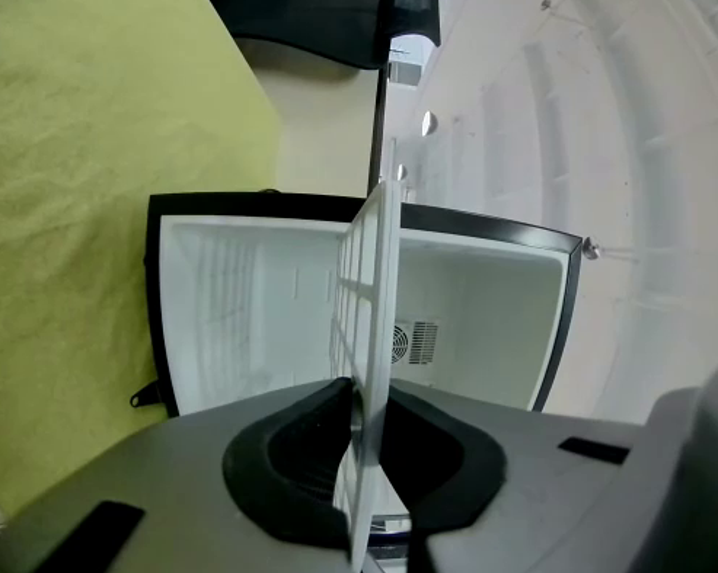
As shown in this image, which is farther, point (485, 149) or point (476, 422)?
point (485, 149)

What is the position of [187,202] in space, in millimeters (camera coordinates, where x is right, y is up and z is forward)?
(-156, 73, 161)

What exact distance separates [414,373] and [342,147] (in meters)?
0.567

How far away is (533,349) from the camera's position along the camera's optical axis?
0.705 ft

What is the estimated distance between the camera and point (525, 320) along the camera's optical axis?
0.233 metres

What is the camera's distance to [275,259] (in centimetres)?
35.9

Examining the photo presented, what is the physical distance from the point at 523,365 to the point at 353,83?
0.746m

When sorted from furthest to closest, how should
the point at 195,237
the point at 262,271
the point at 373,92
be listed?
1. the point at 373,92
2. the point at 262,271
3. the point at 195,237

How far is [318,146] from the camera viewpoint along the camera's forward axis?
50.4 cm

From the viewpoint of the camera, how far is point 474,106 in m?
2.352

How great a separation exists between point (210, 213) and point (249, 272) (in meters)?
0.174

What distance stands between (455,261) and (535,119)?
379.7cm

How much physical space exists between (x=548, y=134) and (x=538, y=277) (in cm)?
366.0

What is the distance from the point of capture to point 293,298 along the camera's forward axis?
0.375 meters

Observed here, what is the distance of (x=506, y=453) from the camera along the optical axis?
47mm

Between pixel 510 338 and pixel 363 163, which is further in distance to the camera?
pixel 363 163

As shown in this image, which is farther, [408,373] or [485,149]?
[485,149]

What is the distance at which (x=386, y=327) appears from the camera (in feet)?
0.294

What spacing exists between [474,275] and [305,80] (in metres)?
0.668

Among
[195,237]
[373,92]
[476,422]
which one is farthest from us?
[373,92]

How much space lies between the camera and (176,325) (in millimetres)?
193

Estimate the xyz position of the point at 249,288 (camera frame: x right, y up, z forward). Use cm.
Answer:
(-17.6, -0.5, 33.5)

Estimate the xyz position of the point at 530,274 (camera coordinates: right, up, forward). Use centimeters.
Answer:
(20.7, 1.2, 22.5)
